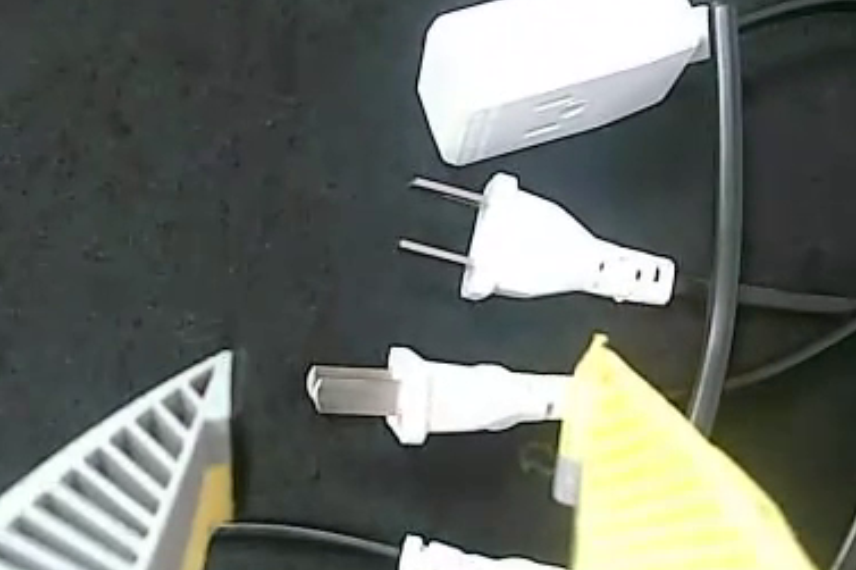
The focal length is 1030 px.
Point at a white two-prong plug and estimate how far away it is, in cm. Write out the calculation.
Location: (439, 403)
Edges: (306, 380), (548, 421)
Size in the image = √((548 - 306)² + (421 - 380)²) = 245 px
Real size ≈ 4.4 cm
Distance from the camera = focal length · real size / size in the image = 1030 · 4.4 / 245 = 18.5 cm
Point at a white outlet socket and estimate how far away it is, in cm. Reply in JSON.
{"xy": [559, 66], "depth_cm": 18.9}
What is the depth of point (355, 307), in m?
0.201
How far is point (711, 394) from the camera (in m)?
0.187
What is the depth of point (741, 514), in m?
0.097
